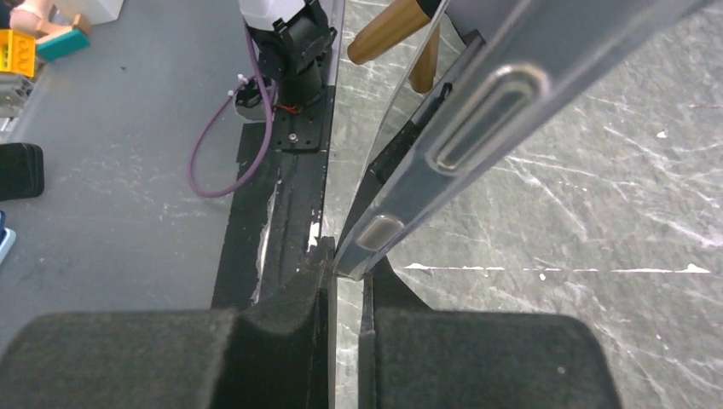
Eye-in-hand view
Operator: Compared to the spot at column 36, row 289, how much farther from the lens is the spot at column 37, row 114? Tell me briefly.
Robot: by 12.6cm
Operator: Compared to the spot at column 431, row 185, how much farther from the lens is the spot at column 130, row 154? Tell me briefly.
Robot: by 45.9cm
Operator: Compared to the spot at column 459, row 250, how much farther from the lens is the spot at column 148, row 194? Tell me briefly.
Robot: by 6.7cm
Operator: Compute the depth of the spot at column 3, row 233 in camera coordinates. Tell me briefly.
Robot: 48.6cm, roughly.
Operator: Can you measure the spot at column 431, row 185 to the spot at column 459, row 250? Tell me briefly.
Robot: About 37.7cm apart.
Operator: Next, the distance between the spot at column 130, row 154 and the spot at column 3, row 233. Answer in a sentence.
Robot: It comes to 18.4cm.
